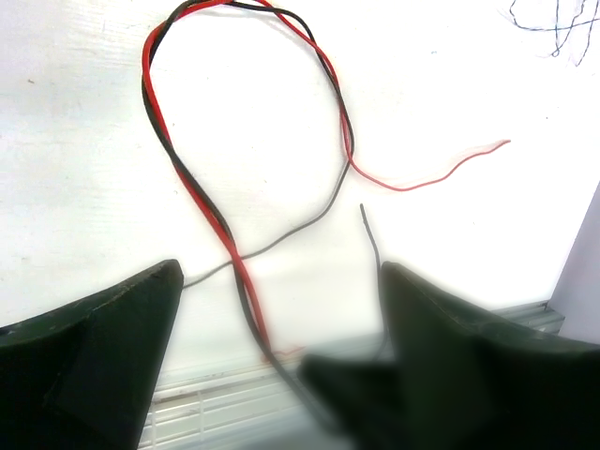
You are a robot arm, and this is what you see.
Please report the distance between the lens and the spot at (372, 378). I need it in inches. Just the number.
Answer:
8.4
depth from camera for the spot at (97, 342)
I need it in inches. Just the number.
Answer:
3.5
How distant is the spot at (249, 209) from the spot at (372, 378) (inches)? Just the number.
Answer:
7.5
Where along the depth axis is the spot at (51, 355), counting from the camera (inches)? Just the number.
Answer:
2.9
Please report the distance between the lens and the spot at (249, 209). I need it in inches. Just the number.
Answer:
13.7
